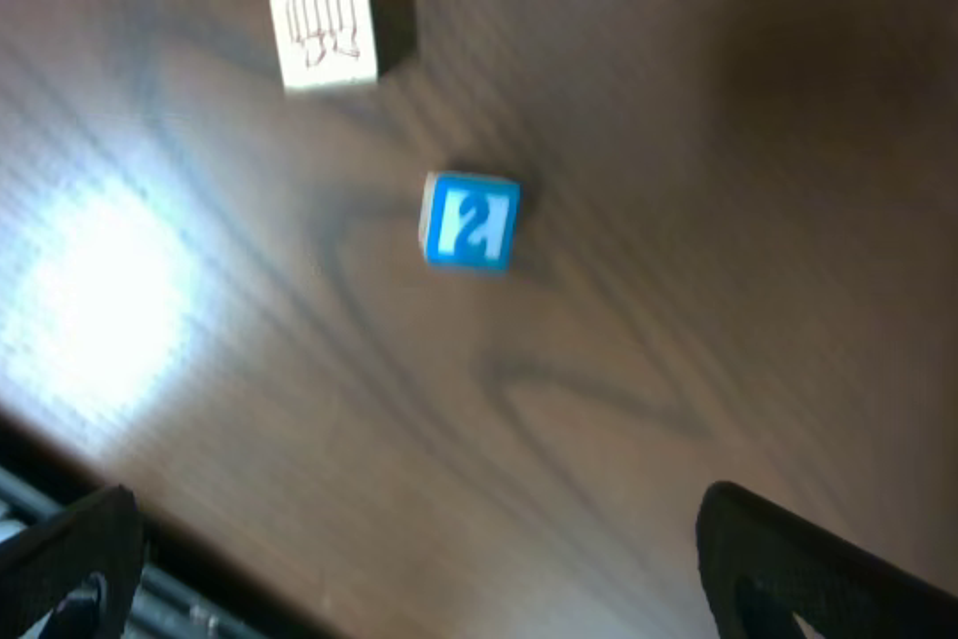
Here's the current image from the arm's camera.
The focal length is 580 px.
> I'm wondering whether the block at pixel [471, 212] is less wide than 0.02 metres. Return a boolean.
False
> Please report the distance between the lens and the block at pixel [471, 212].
0.20 metres
